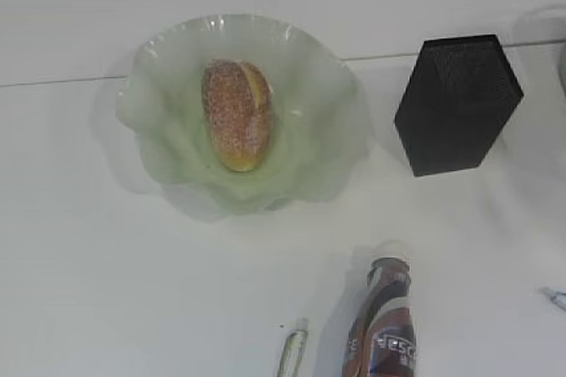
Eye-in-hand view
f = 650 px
1. How wide is the pale green plate, so I know how far to open the claw? A rough figure will do.
21 cm
2. How wide is the bread, so I know how far to open the claw? A rough figure will do.
6 cm
3. real length of the bread? A rough figure will do.
10 cm
4. Which has the lower depth value, the bread or the coffee bottle?
the coffee bottle
5. How far away from the viewer does the table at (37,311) sit? A rough figure will do.
53 cm
6. Looking at this photo, what's the depth of the pale green plate? A rough figure will do.
61 cm
